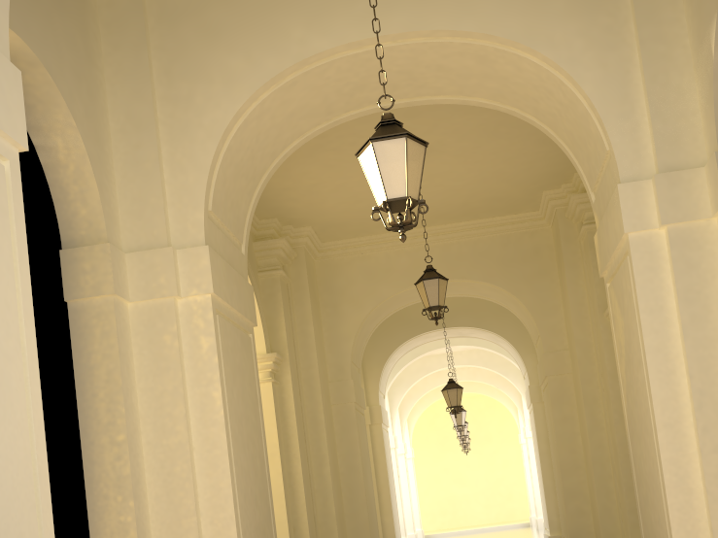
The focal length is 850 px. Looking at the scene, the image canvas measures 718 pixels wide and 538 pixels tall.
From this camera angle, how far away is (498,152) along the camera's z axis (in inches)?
521

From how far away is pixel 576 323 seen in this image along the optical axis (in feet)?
47.7

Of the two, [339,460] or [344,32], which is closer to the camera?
[344,32]

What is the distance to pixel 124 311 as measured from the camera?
7460 mm

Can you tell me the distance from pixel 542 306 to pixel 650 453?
8699 millimetres

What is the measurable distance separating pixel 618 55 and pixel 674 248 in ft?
5.77

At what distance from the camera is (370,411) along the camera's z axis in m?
20.1

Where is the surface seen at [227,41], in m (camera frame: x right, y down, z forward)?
(-1.14, -1.96, 8.17)

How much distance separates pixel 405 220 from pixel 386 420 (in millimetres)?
15561

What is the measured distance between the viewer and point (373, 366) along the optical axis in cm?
2040

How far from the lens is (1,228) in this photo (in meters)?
4.28

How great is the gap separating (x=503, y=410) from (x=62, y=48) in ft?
119

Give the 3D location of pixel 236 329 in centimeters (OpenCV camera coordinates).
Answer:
(-116, 58, 824)

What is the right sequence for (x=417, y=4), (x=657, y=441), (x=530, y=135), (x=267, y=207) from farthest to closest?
(x=267, y=207), (x=530, y=135), (x=417, y=4), (x=657, y=441)

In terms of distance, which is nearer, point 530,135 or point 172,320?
point 172,320

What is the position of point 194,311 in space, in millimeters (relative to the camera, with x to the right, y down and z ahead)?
(-1424, 377, 7573)

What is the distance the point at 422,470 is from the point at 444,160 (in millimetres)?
30147

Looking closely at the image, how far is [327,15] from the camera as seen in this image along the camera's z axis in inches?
319

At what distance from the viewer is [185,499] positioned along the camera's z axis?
7.05m

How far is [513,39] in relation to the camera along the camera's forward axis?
7800 millimetres

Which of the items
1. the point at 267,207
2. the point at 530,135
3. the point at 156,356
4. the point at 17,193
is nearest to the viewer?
the point at 17,193

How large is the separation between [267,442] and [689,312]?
8293 millimetres

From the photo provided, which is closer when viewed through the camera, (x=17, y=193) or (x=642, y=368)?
(x=17, y=193)
